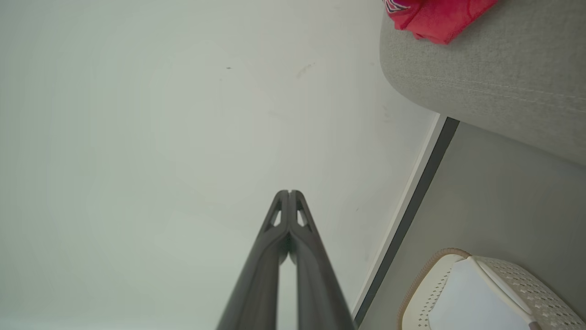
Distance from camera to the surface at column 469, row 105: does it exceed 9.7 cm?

Yes

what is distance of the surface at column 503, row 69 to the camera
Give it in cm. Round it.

Its depth is about 16 cm.

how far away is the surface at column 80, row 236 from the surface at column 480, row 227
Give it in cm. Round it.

Approximately 109 cm.

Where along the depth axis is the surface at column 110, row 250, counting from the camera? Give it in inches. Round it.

27 in.

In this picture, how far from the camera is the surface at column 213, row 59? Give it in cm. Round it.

Maybe 47 cm.

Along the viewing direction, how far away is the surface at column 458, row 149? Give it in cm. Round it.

The surface at column 458, row 149 sits about 58 cm away.

